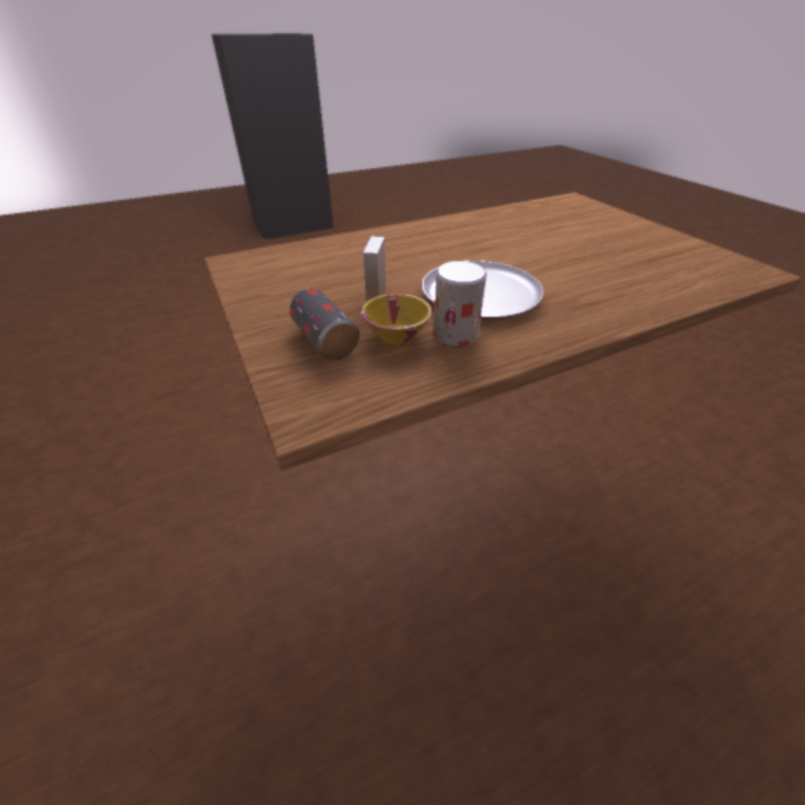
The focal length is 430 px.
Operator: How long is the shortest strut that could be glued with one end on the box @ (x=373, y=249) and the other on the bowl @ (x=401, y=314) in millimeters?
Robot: 48
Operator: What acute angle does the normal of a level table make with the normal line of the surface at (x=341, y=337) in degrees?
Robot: 90
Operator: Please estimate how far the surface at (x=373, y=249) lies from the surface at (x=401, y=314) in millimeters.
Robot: 118
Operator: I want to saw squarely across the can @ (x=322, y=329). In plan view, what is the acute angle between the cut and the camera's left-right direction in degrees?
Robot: 32
